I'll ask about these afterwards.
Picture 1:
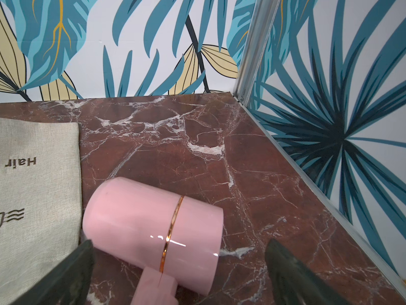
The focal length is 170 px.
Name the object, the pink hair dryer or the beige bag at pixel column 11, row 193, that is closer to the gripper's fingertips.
the pink hair dryer
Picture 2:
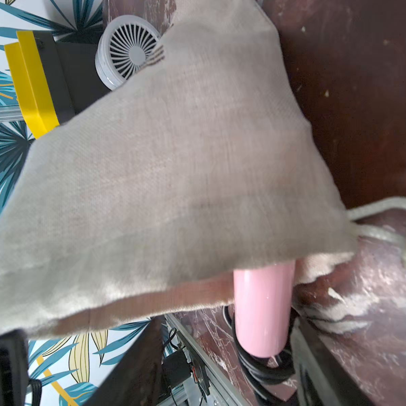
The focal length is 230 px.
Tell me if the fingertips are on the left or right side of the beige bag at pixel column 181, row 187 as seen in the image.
right
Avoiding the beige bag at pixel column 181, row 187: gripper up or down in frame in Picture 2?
down
